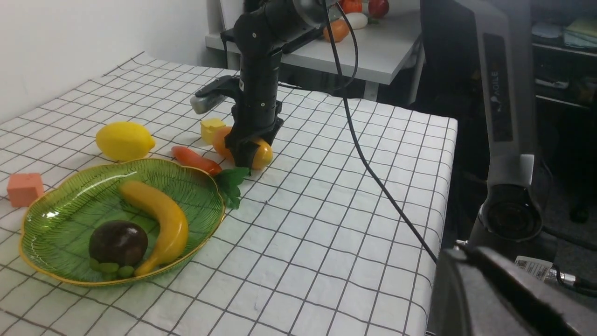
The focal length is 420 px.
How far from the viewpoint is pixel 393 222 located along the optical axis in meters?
0.604

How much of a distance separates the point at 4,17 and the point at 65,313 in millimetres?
582

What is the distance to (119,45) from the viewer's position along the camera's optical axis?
3.330 ft

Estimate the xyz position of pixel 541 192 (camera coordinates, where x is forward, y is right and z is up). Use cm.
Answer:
(43.8, 24.8, -2.0)

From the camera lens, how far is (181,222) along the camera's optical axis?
531 mm

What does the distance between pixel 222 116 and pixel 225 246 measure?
0.363 metres

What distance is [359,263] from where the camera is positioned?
536mm

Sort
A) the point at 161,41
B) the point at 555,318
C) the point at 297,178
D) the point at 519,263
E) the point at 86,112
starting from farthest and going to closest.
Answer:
1. the point at 161,41
2. the point at 86,112
3. the point at 297,178
4. the point at 519,263
5. the point at 555,318

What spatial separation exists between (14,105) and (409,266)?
2.579 feet

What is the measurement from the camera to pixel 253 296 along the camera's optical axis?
488mm

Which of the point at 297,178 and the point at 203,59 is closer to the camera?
the point at 297,178

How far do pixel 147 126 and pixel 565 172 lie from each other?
1873 mm

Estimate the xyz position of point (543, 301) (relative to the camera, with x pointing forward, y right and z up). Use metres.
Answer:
(0.088, 0.050, -0.027)

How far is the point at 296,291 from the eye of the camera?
498 millimetres

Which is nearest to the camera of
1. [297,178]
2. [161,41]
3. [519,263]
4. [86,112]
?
[519,263]

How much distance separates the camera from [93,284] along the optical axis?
44.8 centimetres

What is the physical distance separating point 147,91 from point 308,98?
359mm

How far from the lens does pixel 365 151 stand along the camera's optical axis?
0.765 metres

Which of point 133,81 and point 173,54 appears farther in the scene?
point 173,54

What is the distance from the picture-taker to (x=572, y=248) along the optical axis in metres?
1.626

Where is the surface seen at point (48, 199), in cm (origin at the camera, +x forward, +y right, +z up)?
(55.7, -33.3, -3.4)

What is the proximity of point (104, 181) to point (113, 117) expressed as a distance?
0.265 m

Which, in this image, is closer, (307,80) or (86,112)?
(86,112)
